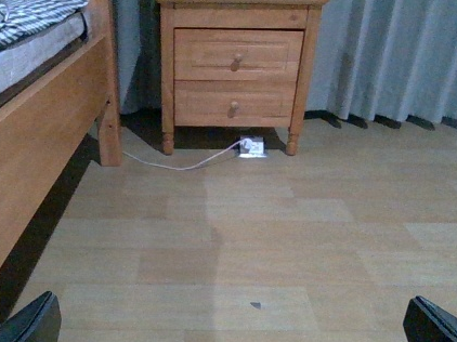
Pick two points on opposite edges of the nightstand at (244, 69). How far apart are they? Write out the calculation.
Real size ≈ 44.5 cm
Endpoints: (161, 69), (311, 69)
Size in the image = 311 − 161 = 150 px
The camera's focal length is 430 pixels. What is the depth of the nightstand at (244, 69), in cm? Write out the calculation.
Distance = focal length × real size / size in the image = 430 × 44.5 / 150 = 127.6 cm
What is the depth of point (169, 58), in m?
1.26
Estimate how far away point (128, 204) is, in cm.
116.3
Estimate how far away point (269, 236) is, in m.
1.04
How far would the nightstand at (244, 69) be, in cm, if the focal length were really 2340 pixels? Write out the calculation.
Distance = focal length × real size / size in the image = 2340 × 44.5 / 150 = 694.2 cm
